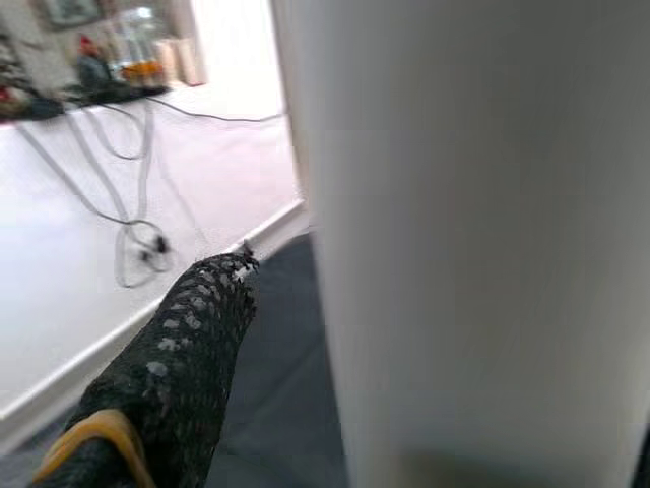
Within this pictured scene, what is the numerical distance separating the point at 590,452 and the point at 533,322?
0.104 ft

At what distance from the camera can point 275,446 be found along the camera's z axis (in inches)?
9.88

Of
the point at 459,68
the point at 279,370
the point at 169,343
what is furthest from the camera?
the point at 279,370

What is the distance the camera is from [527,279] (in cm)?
5.3

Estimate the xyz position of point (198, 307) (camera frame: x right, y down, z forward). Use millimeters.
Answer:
(-24, 12, 76)

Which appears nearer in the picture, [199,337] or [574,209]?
[574,209]

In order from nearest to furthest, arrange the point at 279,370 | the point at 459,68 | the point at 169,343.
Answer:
1. the point at 459,68
2. the point at 169,343
3. the point at 279,370

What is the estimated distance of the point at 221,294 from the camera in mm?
82

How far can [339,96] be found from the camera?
0.165 feet

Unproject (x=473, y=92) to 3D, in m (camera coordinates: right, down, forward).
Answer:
(0.017, -0.017, 0.046)

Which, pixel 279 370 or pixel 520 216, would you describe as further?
pixel 279 370

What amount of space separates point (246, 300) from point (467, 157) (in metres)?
0.059

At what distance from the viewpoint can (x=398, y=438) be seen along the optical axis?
0.239ft

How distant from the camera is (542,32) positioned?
0.042 m

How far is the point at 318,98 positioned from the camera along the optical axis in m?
0.052

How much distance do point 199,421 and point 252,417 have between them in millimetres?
228

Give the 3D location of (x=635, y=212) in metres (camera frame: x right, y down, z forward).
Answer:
(0.037, -0.003, 0.049)

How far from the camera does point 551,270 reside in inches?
2.03

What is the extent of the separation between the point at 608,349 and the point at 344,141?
0.152 ft

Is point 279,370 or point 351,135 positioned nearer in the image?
point 351,135

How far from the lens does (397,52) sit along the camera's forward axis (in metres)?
0.046

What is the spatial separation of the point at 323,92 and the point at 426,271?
27 mm
